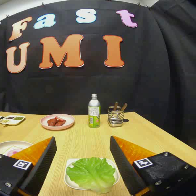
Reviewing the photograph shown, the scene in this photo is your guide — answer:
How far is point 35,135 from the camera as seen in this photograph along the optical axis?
0.42m

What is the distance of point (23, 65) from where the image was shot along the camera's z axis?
2.505ft

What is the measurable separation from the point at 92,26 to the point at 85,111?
84.0 centimetres

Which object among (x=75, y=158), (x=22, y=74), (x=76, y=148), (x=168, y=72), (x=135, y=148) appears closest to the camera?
(x=135, y=148)

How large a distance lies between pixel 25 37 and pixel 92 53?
70.7 cm

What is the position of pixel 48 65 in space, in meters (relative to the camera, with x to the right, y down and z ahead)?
(-0.394, -0.307, 0.776)

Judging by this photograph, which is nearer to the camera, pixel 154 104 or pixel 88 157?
pixel 88 157

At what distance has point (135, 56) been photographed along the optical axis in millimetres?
797

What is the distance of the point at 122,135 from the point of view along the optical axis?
0.48 meters

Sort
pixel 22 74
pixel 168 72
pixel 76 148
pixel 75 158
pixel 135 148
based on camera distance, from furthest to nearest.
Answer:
pixel 22 74, pixel 168 72, pixel 76 148, pixel 75 158, pixel 135 148

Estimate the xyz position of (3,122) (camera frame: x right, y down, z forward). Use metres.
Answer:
(-0.569, 0.184, 0.456)

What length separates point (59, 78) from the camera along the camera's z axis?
32.02 inches

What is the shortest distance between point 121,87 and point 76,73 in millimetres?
378

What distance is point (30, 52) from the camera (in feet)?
2.41

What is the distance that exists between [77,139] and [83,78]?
545 millimetres

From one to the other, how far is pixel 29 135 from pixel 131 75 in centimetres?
84.8

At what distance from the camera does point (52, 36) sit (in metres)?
0.72

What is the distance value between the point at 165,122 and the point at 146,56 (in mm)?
653

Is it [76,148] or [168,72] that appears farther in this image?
[168,72]

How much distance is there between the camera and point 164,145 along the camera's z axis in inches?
13.40

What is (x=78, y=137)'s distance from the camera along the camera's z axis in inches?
17.97

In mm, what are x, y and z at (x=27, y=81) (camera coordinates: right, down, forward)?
(-622, -171, 801)

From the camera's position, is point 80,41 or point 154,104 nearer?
point 80,41
